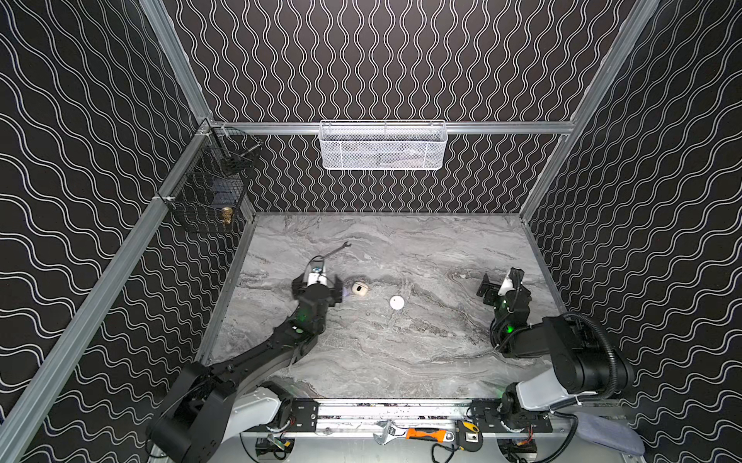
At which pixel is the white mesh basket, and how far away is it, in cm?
(361, 144), 61.1 cm
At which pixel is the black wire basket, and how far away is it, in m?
(209, 195), 0.957 m
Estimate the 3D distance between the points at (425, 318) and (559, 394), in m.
0.451
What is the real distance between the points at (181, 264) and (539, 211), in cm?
129.6
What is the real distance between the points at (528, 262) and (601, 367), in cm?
68.4
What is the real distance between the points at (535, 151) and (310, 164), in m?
0.826
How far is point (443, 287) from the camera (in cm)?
101.2
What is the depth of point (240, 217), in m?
1.208
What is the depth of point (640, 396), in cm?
70.8
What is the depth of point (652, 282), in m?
0.673
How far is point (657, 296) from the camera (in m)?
0.658
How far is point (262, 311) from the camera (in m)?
0.952
